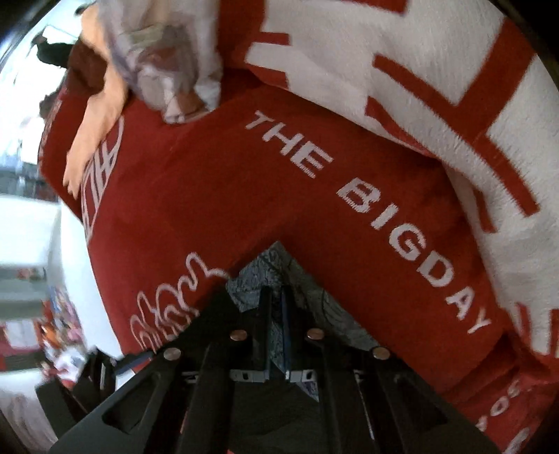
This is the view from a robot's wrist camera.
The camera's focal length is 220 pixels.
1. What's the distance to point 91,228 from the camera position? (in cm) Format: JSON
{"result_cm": 28.5}
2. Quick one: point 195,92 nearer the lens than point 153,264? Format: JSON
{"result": true}
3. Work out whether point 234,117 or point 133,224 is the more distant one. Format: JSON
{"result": "point 133,224"}
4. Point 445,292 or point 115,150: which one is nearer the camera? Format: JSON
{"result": "point 445,292"}
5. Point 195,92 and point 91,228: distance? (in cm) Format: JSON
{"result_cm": 30.6}
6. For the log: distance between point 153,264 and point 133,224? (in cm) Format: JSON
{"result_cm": 6.5}
